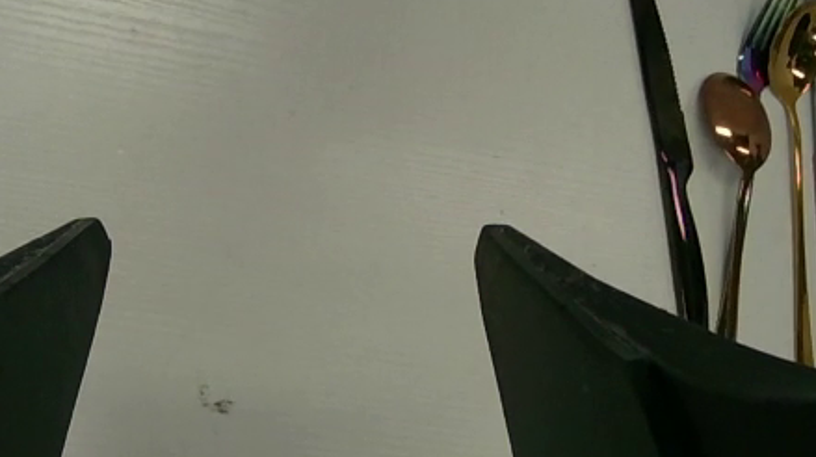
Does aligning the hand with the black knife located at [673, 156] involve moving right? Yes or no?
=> yes
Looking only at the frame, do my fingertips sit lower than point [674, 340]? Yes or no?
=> no
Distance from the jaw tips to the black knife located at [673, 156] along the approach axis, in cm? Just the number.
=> 15.3
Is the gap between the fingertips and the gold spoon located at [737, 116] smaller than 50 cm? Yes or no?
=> yes
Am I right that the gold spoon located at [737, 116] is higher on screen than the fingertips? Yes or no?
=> yes
